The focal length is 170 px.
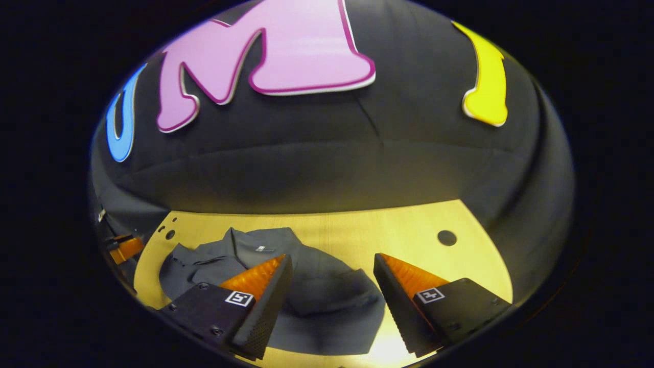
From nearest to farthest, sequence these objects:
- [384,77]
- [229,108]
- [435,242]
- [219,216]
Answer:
[384,77]
[229,108]
[435,242]
[219,216]

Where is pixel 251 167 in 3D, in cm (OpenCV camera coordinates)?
(-14.0, -4.2, 27.0)

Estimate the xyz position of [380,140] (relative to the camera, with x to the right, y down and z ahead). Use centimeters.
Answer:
(8.0, -8.4, 23.3)

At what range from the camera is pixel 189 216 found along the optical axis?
44.6 cm

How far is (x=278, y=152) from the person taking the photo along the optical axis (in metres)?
0.247

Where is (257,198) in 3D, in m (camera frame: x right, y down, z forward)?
(-0.161, 0.025, 0.348)

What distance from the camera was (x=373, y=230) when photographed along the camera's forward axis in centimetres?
35.9

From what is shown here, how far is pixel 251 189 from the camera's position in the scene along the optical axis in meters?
0.322

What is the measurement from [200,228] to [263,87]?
0.505 m

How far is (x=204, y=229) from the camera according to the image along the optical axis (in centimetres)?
39.5

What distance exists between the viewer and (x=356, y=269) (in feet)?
0.904

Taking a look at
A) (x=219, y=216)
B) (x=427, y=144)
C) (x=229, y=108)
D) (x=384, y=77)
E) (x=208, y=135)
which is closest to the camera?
(x=384, y=77)

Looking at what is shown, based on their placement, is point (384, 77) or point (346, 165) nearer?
point (384, 77)

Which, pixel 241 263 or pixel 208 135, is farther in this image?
pixel 241 263

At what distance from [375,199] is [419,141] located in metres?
0.183

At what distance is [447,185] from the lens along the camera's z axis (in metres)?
0.326

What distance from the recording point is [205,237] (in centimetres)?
36.6

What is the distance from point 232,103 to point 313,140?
138 millimetres

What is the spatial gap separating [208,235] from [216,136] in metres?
0.352

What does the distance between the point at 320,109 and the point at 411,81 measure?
13.4 centimetres

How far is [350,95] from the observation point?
17.7 cm

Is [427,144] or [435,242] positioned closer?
[427,144]

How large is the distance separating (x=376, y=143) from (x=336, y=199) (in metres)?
0.170
